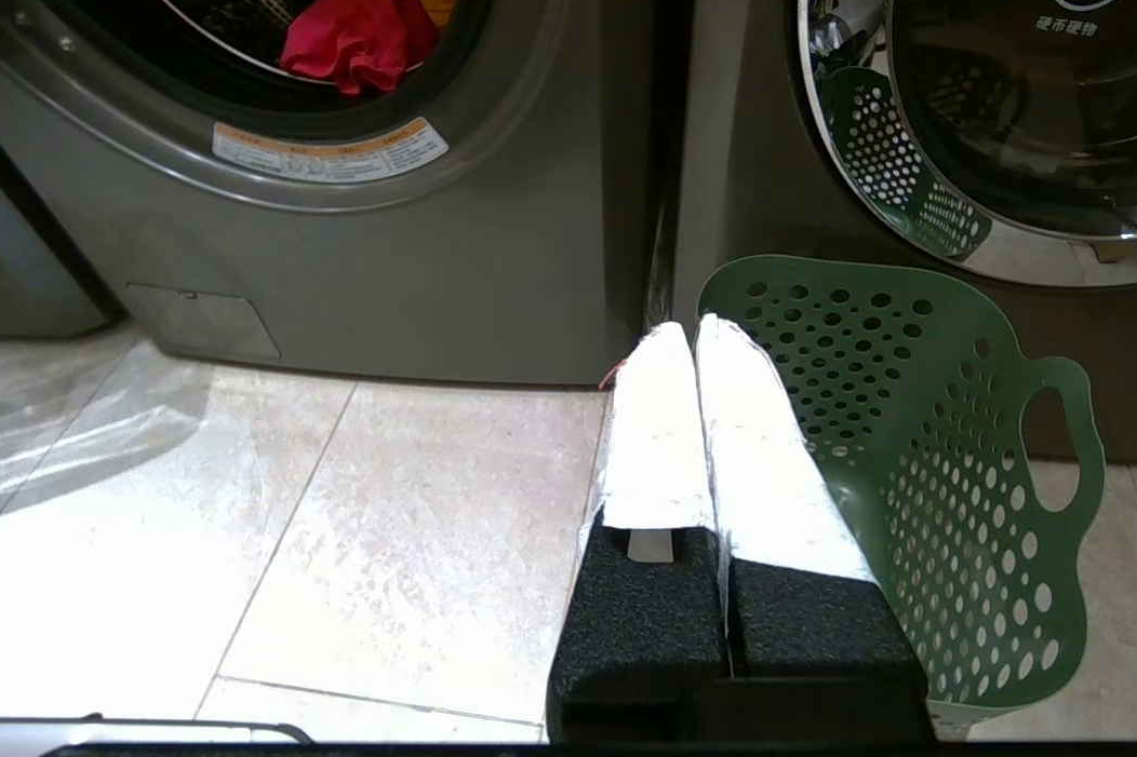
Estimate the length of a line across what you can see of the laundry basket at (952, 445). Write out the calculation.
Physical size ~ 35.8 cm
Endpoints: (848, 264), (1078, 664)
Size in pixels = sqrt((1078 - 848)**2 + (664 - 264)**2) = 461 px
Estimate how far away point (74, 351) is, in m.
0.957
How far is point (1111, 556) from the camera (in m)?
0.787
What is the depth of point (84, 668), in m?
0.688
